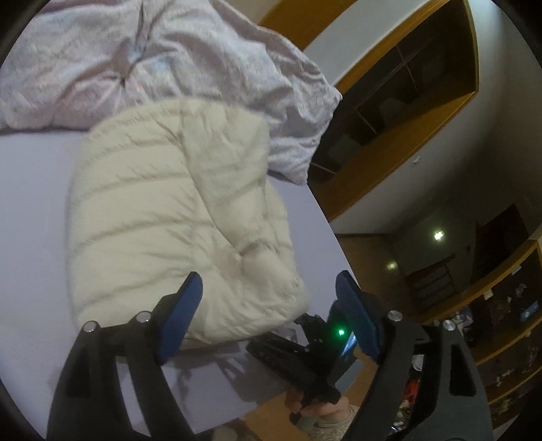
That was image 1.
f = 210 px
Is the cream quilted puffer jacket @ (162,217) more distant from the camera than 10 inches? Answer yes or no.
no
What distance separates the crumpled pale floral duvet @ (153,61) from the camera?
Around 10.6 inches.
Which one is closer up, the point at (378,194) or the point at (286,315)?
The nearer one is the point at (286,315).
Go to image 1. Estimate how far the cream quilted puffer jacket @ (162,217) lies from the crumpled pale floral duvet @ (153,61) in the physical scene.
I'd say 14.1 inches.
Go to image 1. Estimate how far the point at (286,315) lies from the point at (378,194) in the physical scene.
My estimate is 69.9 inches.
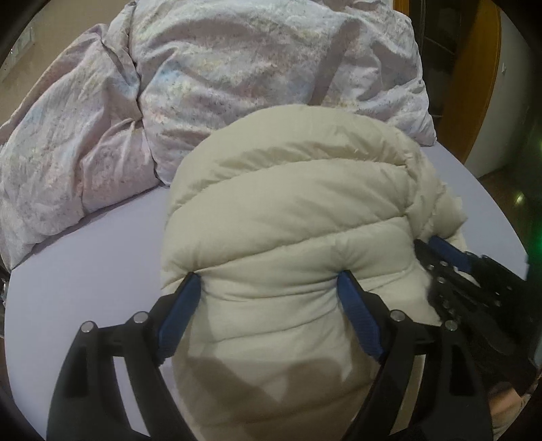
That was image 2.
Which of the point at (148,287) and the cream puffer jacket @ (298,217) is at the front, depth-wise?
I'd say the cream puffer jacket @ (298,217).
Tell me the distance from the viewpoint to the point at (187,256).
The camera is 4.2 inches from the point at (187,256).
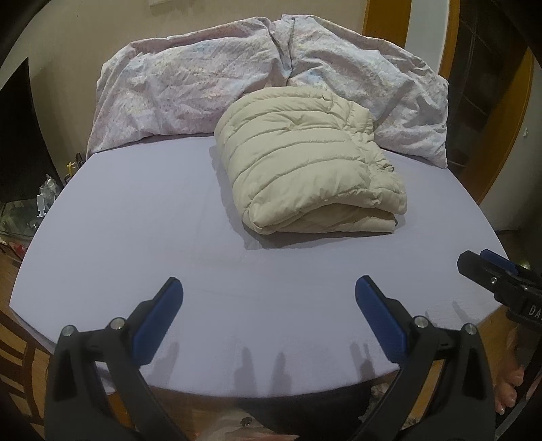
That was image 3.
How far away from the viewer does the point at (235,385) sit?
6.0 inches.
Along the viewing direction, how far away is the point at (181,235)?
Depth: 10.5 inches.
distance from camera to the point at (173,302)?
3.7 inches or so.
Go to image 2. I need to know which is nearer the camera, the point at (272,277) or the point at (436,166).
It looks like the point at (272,277) is nearer.
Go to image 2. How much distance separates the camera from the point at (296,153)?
About 4.6 inches from the camera.
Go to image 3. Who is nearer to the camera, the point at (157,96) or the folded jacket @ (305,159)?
Going with the folded jacket @ (305,159).
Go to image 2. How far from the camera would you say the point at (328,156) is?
4.7 inches.
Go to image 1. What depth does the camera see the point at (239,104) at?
Depth: 15.7 inches.
